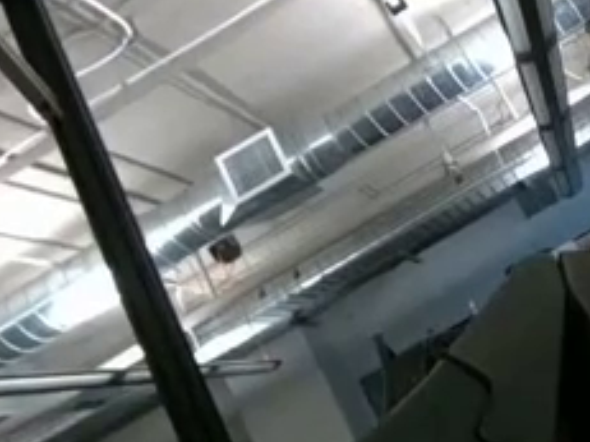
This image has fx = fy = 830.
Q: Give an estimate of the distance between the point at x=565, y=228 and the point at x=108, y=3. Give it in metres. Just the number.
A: 2.88
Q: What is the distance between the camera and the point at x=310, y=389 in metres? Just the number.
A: 5.32
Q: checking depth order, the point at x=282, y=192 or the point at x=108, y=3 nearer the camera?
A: point at x=108, y=3
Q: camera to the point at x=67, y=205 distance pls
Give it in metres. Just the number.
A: 4.08
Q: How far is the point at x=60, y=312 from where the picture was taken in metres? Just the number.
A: 4.39
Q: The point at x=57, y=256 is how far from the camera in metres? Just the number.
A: 4.46
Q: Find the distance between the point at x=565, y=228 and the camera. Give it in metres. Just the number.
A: 4.69
